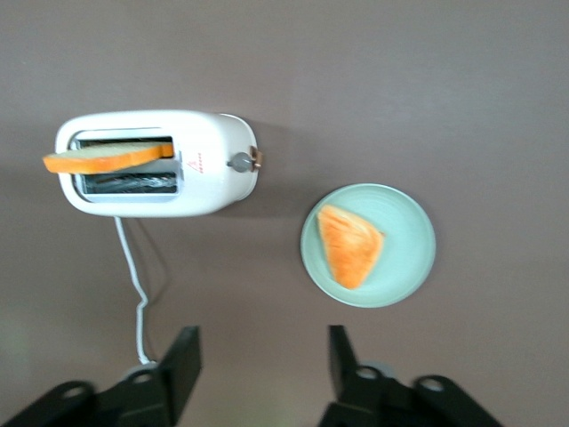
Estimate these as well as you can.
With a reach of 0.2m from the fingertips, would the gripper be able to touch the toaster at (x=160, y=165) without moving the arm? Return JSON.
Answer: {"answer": false}
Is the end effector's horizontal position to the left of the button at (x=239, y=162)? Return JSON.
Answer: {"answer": false}
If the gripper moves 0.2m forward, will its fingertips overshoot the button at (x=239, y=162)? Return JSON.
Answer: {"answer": false}
